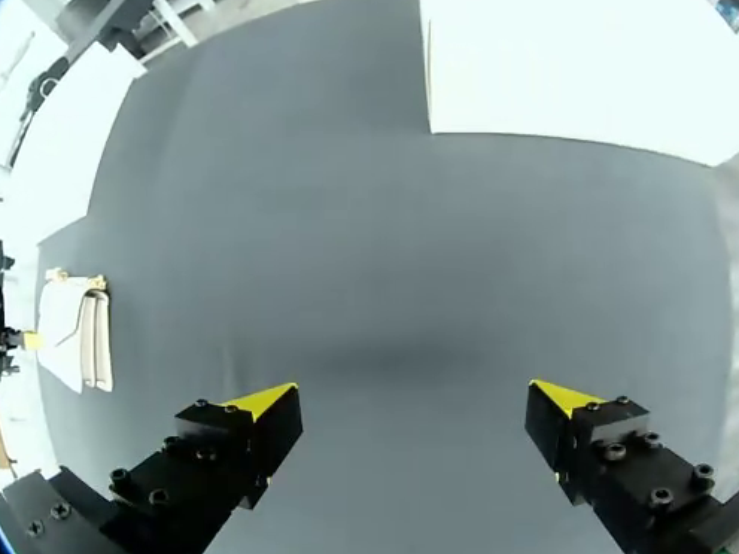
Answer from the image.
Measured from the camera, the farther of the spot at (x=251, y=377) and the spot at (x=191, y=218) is the spot at (x=191, y=218).
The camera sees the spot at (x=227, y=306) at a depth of 277 mm.
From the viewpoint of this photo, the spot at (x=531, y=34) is 137 mm away.
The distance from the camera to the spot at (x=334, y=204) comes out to 271 mm.
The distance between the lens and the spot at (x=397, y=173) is 264 mm.
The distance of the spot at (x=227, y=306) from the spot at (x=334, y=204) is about 138 mm.
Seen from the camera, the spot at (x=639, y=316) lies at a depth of 201 mm.
